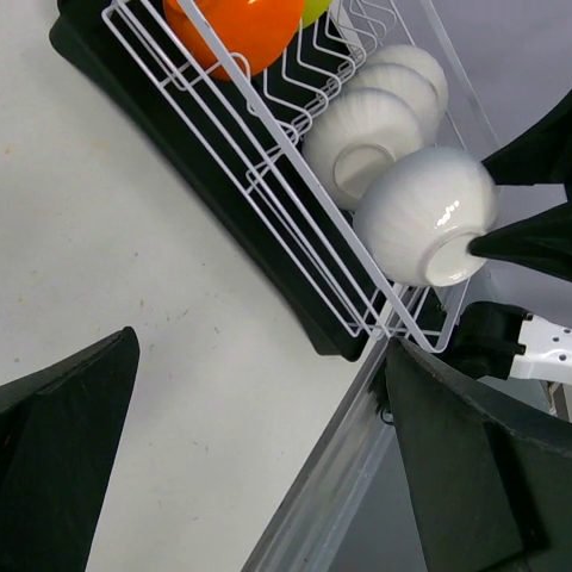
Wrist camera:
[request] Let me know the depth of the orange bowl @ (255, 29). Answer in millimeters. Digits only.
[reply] 324
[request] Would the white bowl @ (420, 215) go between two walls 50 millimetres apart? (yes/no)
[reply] No
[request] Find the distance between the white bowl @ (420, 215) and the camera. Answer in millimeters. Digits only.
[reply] 334
